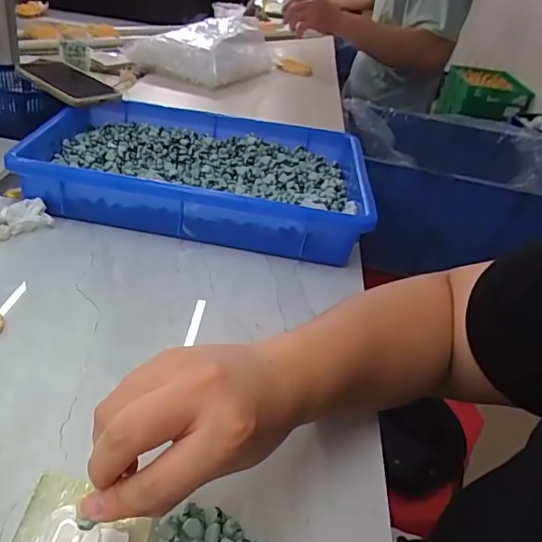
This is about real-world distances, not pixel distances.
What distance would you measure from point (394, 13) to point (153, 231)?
3.595 feet

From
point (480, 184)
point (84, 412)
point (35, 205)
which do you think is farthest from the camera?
point (480, 184)

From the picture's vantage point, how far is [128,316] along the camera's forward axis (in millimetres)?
410

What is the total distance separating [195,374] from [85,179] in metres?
0.325

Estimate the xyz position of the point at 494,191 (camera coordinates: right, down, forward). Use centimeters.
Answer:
(39.2, -14.0, 100.5)

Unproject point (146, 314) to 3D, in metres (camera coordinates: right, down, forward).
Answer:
(-0.106, 0.037, 0.417)

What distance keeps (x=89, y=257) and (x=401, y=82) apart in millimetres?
1268

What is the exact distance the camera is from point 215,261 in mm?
503

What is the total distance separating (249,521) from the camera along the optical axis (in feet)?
0.931

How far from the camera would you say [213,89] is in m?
1.026

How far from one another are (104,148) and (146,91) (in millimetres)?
436

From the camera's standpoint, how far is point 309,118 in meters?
1.118

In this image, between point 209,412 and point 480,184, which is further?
point 480,184

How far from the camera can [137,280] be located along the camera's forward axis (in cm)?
45.4

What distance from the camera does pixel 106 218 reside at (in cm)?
51.5

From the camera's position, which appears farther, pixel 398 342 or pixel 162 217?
pixel 162 217

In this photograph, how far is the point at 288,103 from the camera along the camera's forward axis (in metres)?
1.111

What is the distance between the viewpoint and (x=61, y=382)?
1.113 ft

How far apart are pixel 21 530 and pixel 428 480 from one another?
0.604 m

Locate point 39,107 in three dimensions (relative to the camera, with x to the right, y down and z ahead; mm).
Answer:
(-310, -219, 647)

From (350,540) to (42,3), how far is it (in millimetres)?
1647

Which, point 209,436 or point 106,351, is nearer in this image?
point 209,436

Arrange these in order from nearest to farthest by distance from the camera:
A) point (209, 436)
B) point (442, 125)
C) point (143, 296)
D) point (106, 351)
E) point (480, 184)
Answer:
point (209, 436) → point (106, 351) → point (143, 296) → point (480, 184) → point (442, 125)
